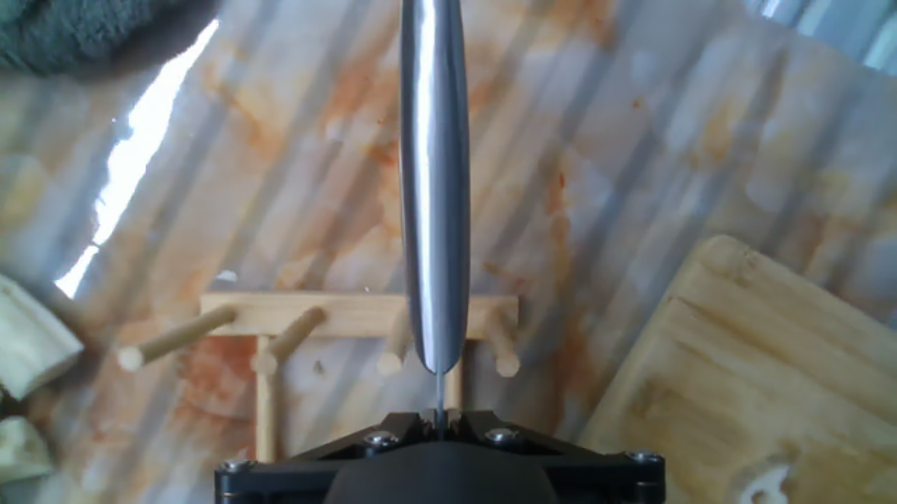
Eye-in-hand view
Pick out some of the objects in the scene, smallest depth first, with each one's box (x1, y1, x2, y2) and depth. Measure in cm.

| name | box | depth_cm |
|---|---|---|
| gray fluffy cloth | [0, 0, 186, 74] | 27.5 |
| cream colored block | [0, 276, 83, 400] | 30.5 |
| wooden peg rack | [118, 291, 520, 463] | 31.1 |
| wooden cutting board | [580, 237, 897, 504] | 31.3 |
| cream colored block | [0, 417, 53, 484] | 31.3 |

